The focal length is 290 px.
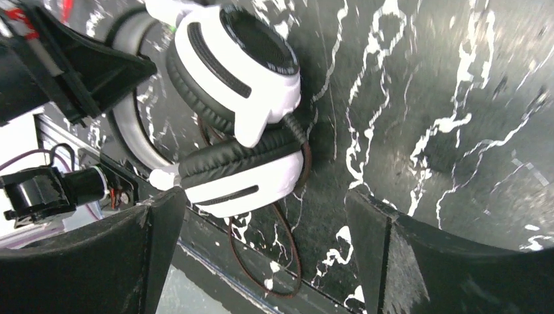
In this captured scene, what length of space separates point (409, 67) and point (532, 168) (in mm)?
103

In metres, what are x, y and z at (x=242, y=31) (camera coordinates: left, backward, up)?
(0.023, -0.191, 0.083)

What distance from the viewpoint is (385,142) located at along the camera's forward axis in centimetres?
23.2

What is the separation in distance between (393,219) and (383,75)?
6.19 inches

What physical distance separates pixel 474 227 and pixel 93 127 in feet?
1.91

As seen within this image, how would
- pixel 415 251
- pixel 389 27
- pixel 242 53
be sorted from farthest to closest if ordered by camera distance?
pixel 389 27
pixel 242 53
pixel 415 251

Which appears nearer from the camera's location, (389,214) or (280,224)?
(389,214)

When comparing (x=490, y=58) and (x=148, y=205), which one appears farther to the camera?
(x=490, y=58)

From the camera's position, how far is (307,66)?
257mm

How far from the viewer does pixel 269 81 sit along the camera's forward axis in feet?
0.61

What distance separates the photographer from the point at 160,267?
0.12m

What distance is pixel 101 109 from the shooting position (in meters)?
0.27

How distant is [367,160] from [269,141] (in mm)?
95

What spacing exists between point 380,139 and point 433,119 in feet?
0.13

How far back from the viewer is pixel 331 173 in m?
0.27

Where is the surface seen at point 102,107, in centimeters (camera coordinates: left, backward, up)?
(16.2, -26.7, 4.6)

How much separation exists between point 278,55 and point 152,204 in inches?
5.35

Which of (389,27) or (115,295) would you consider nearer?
(115,295)

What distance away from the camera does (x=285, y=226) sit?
1.011 feet

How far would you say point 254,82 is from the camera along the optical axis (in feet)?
0.60

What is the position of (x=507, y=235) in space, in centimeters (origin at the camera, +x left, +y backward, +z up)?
(-16.1, -19.7, -5.5)

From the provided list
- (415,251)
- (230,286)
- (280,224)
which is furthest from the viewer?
(230,286)

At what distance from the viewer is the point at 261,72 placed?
0.601 feet
